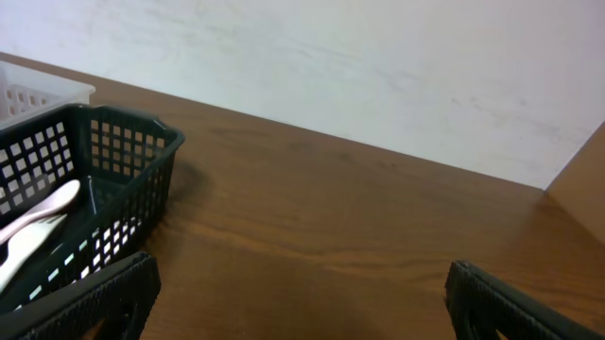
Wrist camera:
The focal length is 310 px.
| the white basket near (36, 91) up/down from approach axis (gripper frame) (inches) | up 0.3 |
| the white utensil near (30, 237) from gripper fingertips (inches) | 11.2 |
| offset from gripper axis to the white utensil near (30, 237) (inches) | left 9.1, down 3.6 |
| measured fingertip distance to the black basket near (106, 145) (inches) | 12.6 |
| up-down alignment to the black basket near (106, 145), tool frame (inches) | down 1.7 |
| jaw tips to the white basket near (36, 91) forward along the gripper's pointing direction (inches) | 10.8 |
